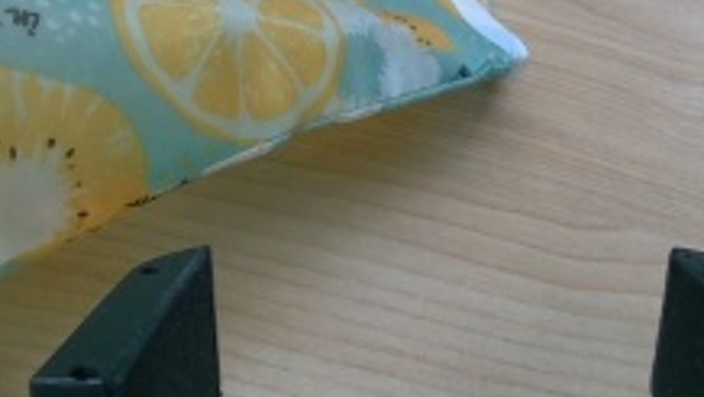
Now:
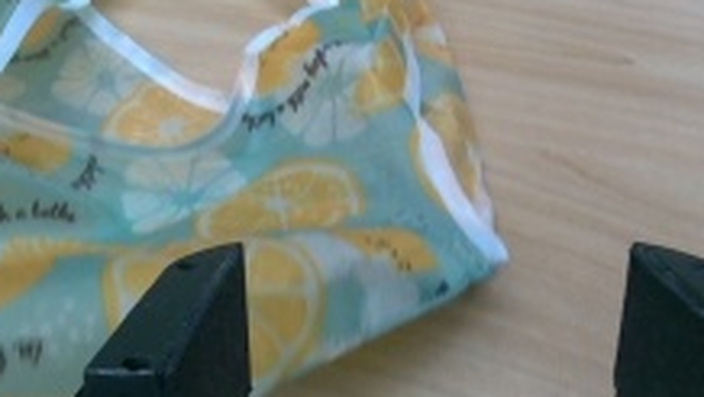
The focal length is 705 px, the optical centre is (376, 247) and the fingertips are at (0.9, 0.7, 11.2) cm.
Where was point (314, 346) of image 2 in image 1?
[334, 99]
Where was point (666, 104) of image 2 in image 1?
out of view
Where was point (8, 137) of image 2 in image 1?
out of view
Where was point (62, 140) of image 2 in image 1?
out of view
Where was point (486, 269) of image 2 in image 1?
[506, 63]
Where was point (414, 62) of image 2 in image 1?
out of view
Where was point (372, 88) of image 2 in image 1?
out of view
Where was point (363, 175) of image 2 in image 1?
out of view
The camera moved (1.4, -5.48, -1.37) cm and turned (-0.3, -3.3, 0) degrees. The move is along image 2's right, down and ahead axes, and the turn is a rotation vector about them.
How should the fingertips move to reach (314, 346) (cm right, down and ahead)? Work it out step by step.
Match in image 1: (334, 99)
Lens distortion: small
With the camera's turn undone = (334, 99) rotated by (0.3, 3.3, 0) degrees = (375, 95)
Shift in y = 95 − 346 = -251 px
Pixels from centre = 95 − 247 = -152 px
Depth = (focal length × move down − pixels from centre × move ahead) / shift = (705 × (-5.48) − (-152) × (-1.37)) / (-251) = (-3863.4 − 208.24) / (-251) = -4071.64 / (-251) = 16.2 cm
Right of the camera = (x − centre x) × depth / focal length = (314 − 376) × 16.2 / 705 = -1.4 cm
Down from the camera = (y − centre y) × depth / focal length = (346 − 247) × 16.2 / 705 = 2.3 cm
Offset = (right, down, depth) − fingertips = (-1.4, 2.3, 16.2) − (0.9, 0.7, 11.2) = (-2.3, 1.6, 5.0) cm
Between the fingers? no
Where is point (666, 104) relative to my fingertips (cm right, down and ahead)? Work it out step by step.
Match in image 1: out of view, so can't triangulate
Depth by eye ≈ 25.9 cm
Right of the camera = (x − centre x) × depth / focal length = (666 − 376) × 25.9 / 705 = 10.7 cm
Down from the camera = (y − centre y) × depth / focal length = (104 − 247) × 25.9 / 705 = -5.3 cm
Offset = (right, down, depth) − fingertips = (10.7, -5.3, 25.9) − (0.9, 0.7, 11.2) = (9.8, -6.0, 14.7) cm
Between the fingers? no
